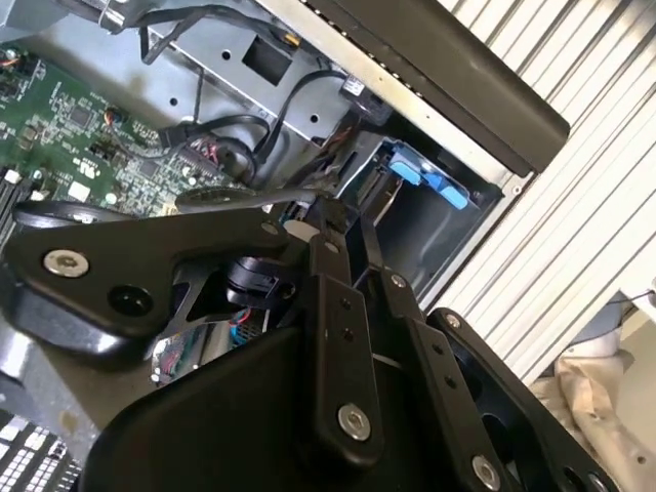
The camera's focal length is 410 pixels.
Q1. The point at (593, 87) is how far from the camera? Round it. Spell it out.
A1. Thirty-six centimetres

Q2. The point at (520, 80) is how far from the camera? Round it. Spell it out.
A2. Nineteen centimetres

Q3. The point at (117, 330) is how far from the camera? Round it. Spell it out.
A3. Six centimetres

Q4. The point at (577, 367) is how far from the camera? Round it. Spell it out.
A4. Seventy-eight centimetres

Q5. The point at (416, 216) is how far from the camera? Round it. Spell it out.
A5. Twenty-eight centimetres

